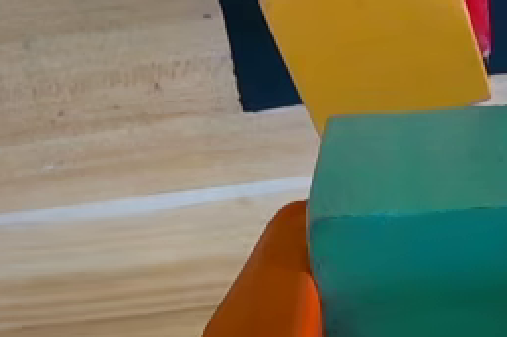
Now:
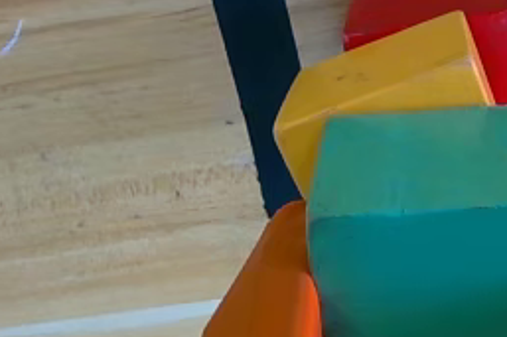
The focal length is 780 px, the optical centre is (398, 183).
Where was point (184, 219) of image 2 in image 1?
[162, 111]
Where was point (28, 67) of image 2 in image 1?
out of view
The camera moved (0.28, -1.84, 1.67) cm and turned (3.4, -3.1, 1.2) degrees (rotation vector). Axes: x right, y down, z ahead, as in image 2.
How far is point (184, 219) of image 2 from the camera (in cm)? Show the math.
Same point in image 1: (162, 111)
Lens distortion: small
With the camera's turn undone = (162, 111) rotated by (-3.4, 3.1, -1.2) degrees = (207, 163)
Disparity in y = 163 − 219 = -56 px
Pixels from centre = 163 − 183 = -20 px
Depth = (focal length × move down − pixels from centre × move ahead) ÷ disparity = (780 × (-1.84) − (-20) × 1.67) ÷ (-56) = (-1435.2 − (-33.4)) ÷ (-56) = -1401.8 ÷ (-56) = 25.0 cm
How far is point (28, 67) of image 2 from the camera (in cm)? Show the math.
Same point in image 1: out of view, so can't triangulate
Depth by eye ≈ 22.3 cm
